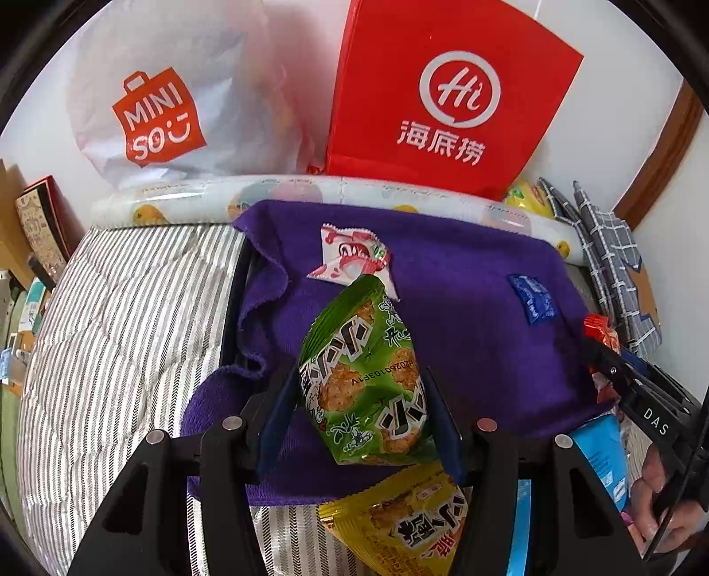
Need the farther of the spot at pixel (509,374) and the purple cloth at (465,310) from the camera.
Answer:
the purple cloth at (465,310)
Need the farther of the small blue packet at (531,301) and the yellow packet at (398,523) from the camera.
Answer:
the small blue packet
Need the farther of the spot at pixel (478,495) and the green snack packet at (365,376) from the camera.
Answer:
the green snack packet at (365,376)
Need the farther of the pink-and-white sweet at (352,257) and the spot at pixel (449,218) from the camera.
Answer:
the spot at pixel (449,218)
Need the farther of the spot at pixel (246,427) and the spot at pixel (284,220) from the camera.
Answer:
the spot at pixel (284,220)
